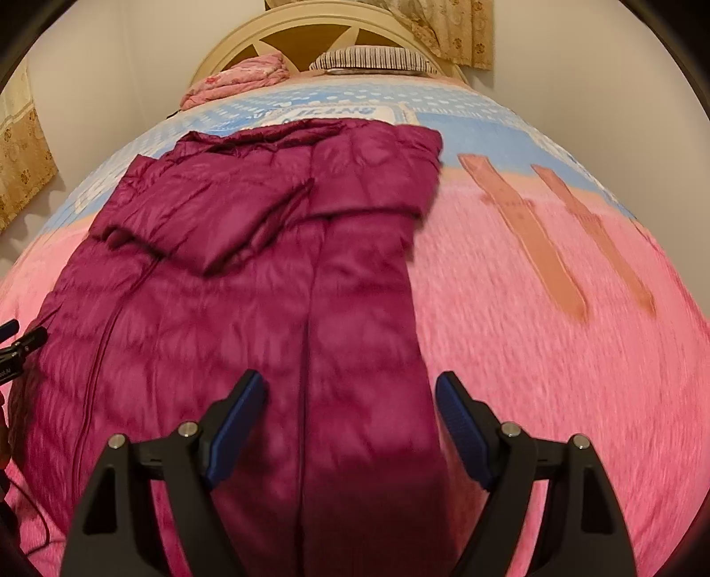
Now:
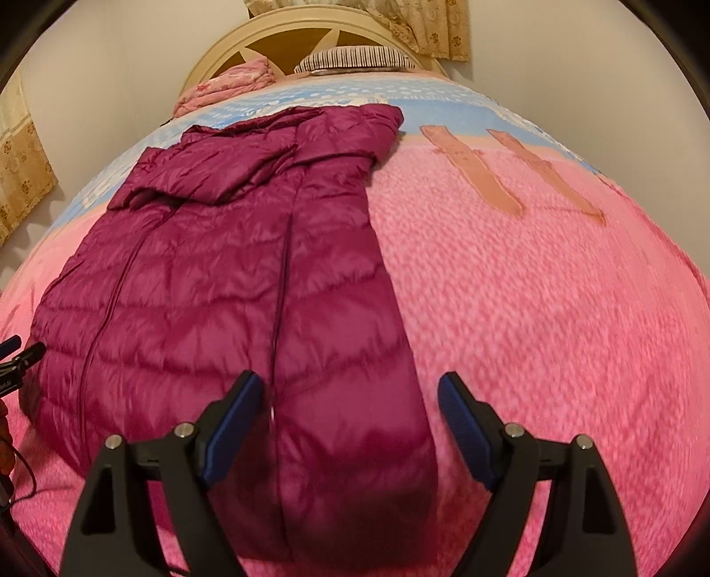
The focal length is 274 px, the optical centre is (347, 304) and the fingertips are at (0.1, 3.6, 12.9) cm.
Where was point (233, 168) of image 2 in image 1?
[226, 220]
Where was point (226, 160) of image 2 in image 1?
[219, 203]
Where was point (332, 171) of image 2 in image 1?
[364, 241]
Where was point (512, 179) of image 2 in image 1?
[572, 253]
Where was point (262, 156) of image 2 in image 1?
[266, 202]
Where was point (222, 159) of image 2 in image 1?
[213, 199]
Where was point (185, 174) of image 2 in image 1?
[167, 215]
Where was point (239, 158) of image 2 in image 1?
[236, 203]
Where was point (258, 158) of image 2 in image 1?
[260, 207]
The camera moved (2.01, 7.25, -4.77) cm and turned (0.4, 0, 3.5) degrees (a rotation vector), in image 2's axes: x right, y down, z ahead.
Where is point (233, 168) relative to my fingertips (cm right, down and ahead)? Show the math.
Match in image 1: (226, 220)
Lens distortion: too large to triangulate
Depth by eye: about 21.2 cm
Right of the camera: about -10.4 cm
Down from the camera: about -12.3 cm
Offset = (right, down, depth) - fingertips = (-10.4, -12.3, 21.2) - (0.1, 3.6, 12.9) = (-10.5, -15.9, 8.3) cm
Between the fingers? no
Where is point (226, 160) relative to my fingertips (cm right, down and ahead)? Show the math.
Match in image 1: (219, 203)
Lens distortion: too large to triangulate
Depth by eye: about 22.2 cm
Right of the camera: about -11.8 cm
Down from the camera: about -14.0 cm
Offset = (right, down, depth) - fingertips = (-11.8, -14.0, 22.2) - (0.1, 3.6, 12.9) = (-11.9, -17.6, 9.3) cm
Between the fingers? no
